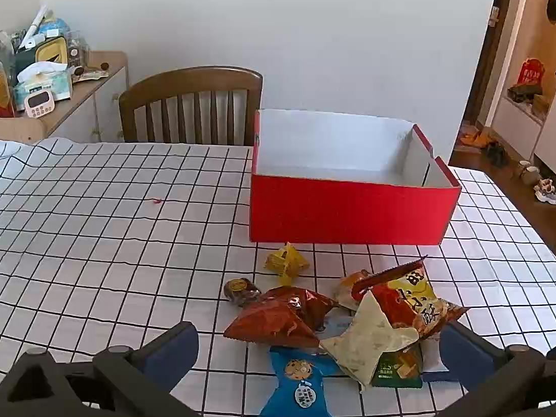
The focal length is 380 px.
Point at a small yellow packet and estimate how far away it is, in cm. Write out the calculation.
Pixel: (288, 263)
Edges: (273, 251), (297, 275)
Apparent span = sqrt((297 - 273)^2 + (275 - 251)^2) = 34 px
Real span: about 4.0 cm
Distance = focal length * real span / apparent span = 380 * 4.0 / 34 = 44.7 cm
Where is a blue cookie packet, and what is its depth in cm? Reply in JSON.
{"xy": [299, 401], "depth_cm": 31.0}
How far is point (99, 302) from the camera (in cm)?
39.5
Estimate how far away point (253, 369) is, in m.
0.367
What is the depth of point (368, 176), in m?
0.687
